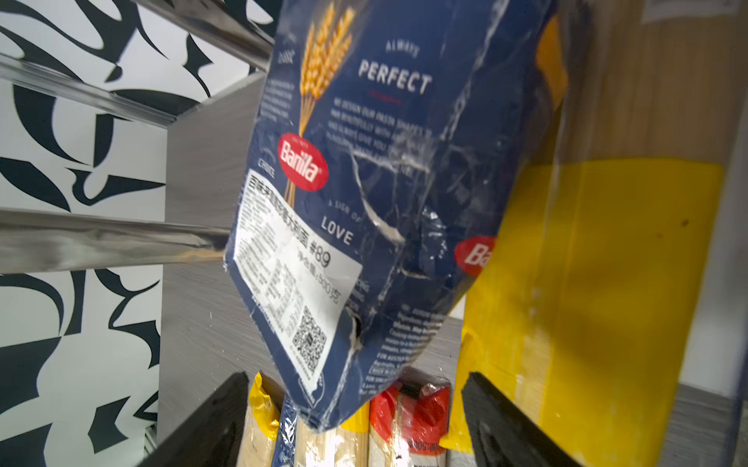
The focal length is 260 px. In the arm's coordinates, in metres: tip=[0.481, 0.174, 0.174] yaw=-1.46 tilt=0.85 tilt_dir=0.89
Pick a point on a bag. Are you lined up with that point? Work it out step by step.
Bag: at (409, 96)
Where the gripper would land if it went straight down: (354, 385)
Error right in the image ≈ 0.026 m
Error up in the image ≈ 0.092 m
Image right, in the arm's axes = (cos(yaw), sin(yaw)) = (cos(-1.46), sin(-1.46)) = (0.111, -0.994)
Image up, in the arm's axes = (-sin(yaw), cos(yaw)) = (0.994, 0.111)
Move = error right × image right + error up × image up = 0.026 × (0.111, -0.994) + 0.092 × (0.994, 0.111) = (0.094, -0.016) m
Target = tip + move = (0.481, 0.174) + (0.094, -0.016) = (0.575, 0.158) m
Length of the move = √(0.094² + (-0.016)²) = 0.095 m
Lined up (within 0.02 m)? 0.095 ≥ 0.02, so no
